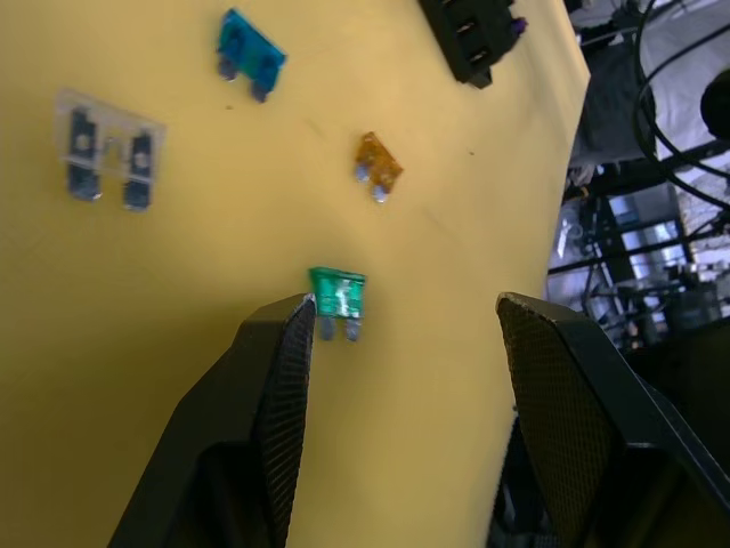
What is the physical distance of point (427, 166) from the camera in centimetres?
18.4

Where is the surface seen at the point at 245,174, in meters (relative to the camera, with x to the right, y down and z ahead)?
(-0.029, -0.023, 0.110)

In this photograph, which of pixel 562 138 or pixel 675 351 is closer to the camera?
pixel 675 351

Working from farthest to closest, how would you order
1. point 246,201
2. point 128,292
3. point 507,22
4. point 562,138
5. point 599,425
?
1. point 562,138
2. point 507,22
3. point 246,201
4. point 128,292
5. point 599,425

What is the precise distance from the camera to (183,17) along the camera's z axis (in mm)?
107

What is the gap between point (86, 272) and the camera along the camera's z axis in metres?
0.077

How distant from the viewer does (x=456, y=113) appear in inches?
8.74

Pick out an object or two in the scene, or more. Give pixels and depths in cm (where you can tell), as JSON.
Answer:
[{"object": "teal fuse", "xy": [251, 51], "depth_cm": 11.9}, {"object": "amber fuse", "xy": [378, 164], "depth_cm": 15.3}, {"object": "clear grey fuse", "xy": [105, 150]}, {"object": "black fuse box", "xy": [478, 34], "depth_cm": 22.1}, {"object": "yellow mat", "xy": [159, 307], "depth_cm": 8.6}, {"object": "green fuse", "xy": [337, 293], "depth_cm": 12.3}]

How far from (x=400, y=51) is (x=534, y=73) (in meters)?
0.229

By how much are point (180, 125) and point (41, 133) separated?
2.8 cm

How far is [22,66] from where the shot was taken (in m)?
0.077

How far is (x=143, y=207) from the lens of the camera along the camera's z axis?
8.8cm

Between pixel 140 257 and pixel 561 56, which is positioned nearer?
pixel 140 257

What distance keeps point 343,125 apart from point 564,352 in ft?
0.343

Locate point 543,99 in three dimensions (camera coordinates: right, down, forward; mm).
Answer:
(149, -140, 374)

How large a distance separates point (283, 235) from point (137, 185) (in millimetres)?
36

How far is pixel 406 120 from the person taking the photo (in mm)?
180

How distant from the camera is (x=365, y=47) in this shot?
0.556 ft
